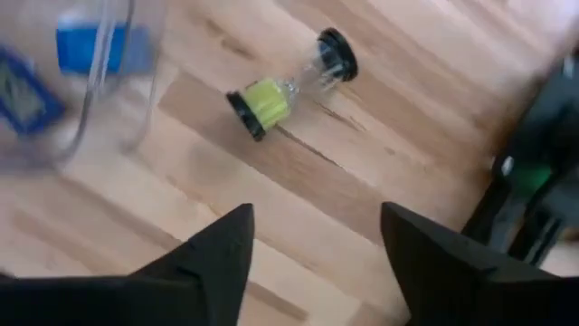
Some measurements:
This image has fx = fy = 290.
Operator: Approach-axis distance from fingertips to the sand timer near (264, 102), please.
Robot: Around 0.136 meters forward.
Operator: In the wrist camera image, what side-to-side and up-down translation aligns the tool tip with the sand timer?
Robot: Jog 0.035 meters left and 0.019 meters up.
